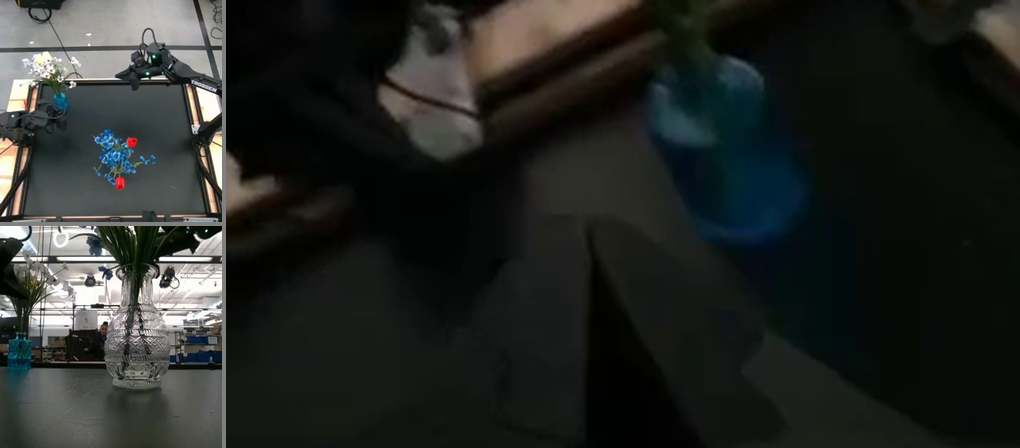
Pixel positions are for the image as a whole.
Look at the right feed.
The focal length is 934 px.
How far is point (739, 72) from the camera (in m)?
0.478
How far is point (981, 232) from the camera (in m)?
0.444
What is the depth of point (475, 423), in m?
0.060
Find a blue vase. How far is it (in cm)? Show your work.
Position in the image: (725, 149)
Endpoints: (671, 176), (780, 129)
Apparent size = sqrt((780 - 671)^2 + (176 - 129)^2) = 119 px
Actual size ≈ 6.1 cm
Depth = focal length * actual size / apparent size = 934 * 6.1 / 119 = 47.9 cm
